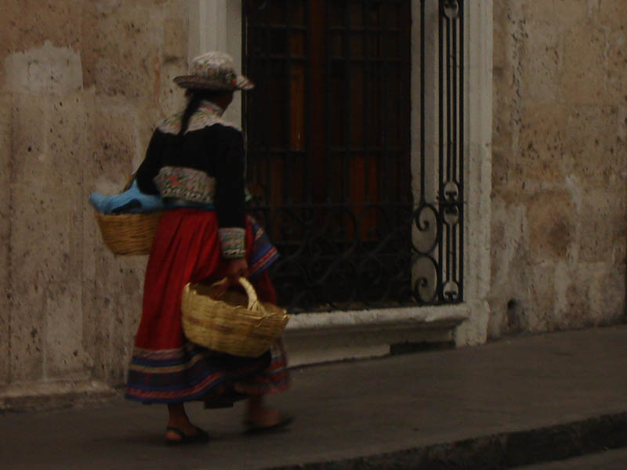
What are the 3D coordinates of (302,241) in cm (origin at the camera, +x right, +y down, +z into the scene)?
(-6, 4, 1548)

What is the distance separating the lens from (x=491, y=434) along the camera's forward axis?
10.9 meters

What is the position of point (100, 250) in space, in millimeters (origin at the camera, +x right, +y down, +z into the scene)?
(-1091, 78, 13469)

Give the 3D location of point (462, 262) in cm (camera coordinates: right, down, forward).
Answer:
(93, 17, 1645)

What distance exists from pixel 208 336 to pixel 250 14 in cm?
518

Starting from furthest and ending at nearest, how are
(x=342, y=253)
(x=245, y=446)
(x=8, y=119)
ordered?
(x=342, y=253) → (x=8, y=119) → (x=245, y=446)

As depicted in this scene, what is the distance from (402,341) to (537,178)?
1774 mm

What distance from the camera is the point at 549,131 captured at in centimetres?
1736

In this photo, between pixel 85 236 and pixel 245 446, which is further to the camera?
pixel 85 236

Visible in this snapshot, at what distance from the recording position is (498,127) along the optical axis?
16.8 metres

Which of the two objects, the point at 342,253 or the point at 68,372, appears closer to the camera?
the point at 68,372

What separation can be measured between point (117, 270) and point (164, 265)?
9.91 feet

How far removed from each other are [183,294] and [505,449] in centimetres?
156

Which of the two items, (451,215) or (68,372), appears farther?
(451,215)

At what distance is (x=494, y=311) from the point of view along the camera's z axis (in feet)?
55.3

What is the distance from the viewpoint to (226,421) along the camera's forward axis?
1209cm

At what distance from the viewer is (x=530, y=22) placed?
17.1m

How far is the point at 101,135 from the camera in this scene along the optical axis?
13555 millimetres

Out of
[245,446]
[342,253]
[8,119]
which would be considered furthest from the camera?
[342,253]

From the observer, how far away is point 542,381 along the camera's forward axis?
13.9 meters

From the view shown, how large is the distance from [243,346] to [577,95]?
25.2ft

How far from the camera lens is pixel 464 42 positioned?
53.7ft

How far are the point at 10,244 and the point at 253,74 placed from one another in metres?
2.88
